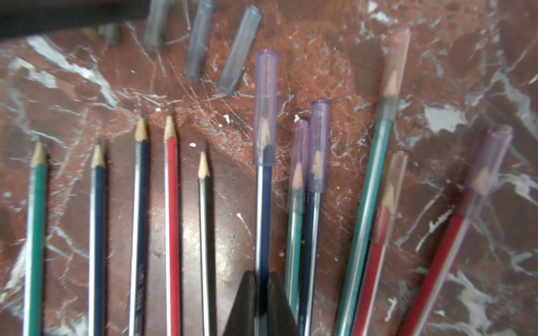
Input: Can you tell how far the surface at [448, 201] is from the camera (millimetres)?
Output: ~114 mm
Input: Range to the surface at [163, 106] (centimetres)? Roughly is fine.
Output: ~12 cm
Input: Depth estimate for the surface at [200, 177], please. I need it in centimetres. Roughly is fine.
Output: ~12 cm
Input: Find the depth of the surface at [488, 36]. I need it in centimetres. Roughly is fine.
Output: ~11 cm
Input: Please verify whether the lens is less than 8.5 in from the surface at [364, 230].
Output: Yes
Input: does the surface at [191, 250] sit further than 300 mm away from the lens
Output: No
